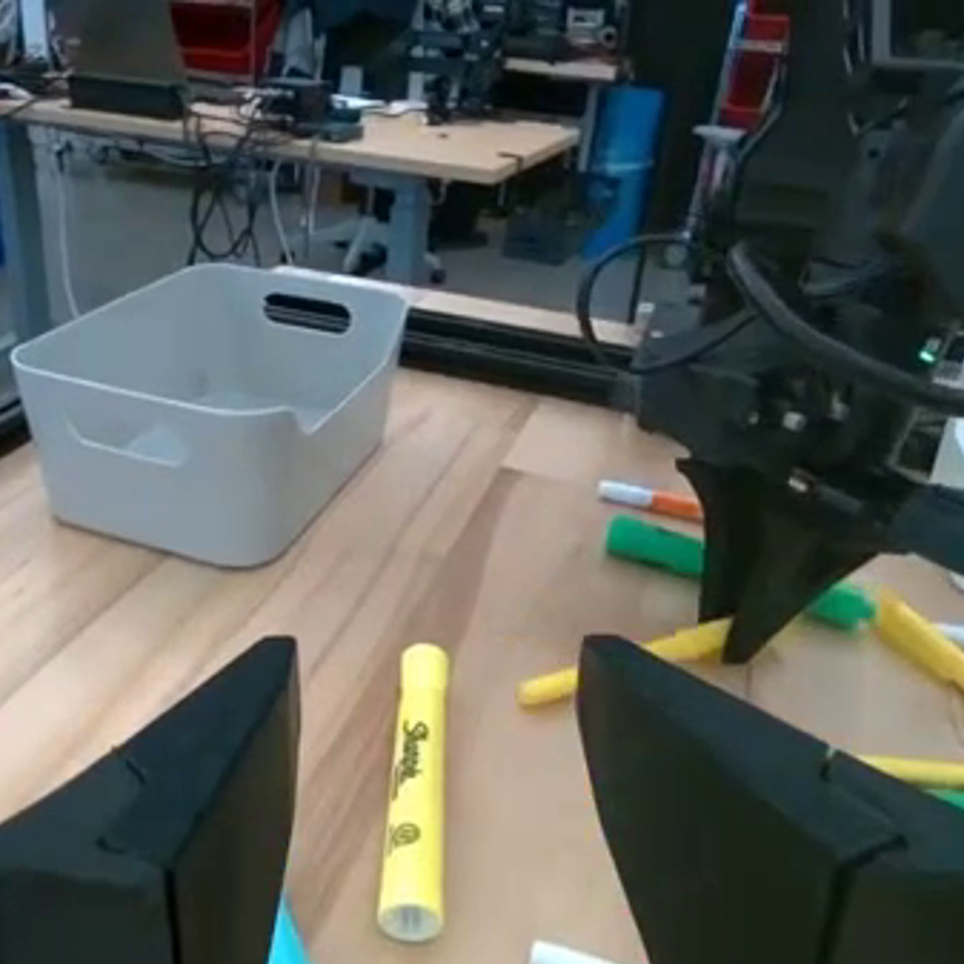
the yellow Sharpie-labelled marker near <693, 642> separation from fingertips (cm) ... 29.9
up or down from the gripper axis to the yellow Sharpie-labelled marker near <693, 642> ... down
